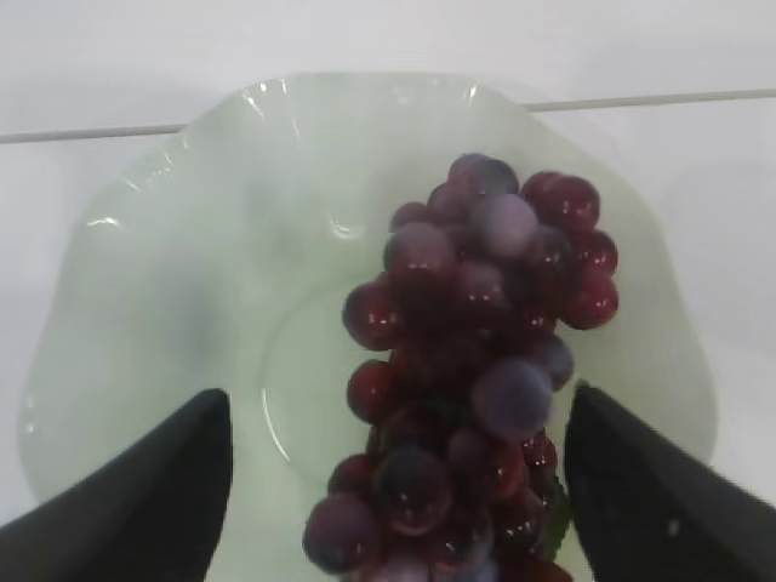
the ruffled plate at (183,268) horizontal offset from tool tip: 80 millimeters left.
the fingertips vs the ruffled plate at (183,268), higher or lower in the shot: Lower.
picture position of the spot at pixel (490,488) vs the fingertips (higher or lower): Lower.
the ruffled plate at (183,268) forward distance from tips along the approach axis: 109 millimeters.
